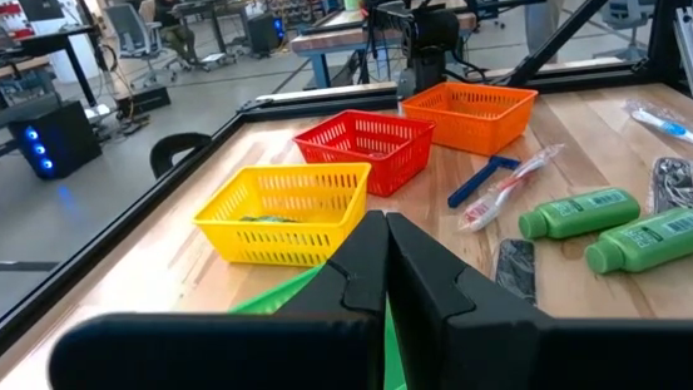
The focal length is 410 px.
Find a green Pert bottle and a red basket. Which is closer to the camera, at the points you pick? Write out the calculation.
Green Pert bottle: at (635, 246), depth ≈ 29.9 cm
Red basket: at (379, 139), depth ≈ 55.5 cm
Compare the depths: 29.9 < 55.5
Closer to the camera: green Pert bottle
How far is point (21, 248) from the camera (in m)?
2.05
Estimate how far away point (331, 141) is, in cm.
56.0
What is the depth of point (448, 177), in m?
0.48
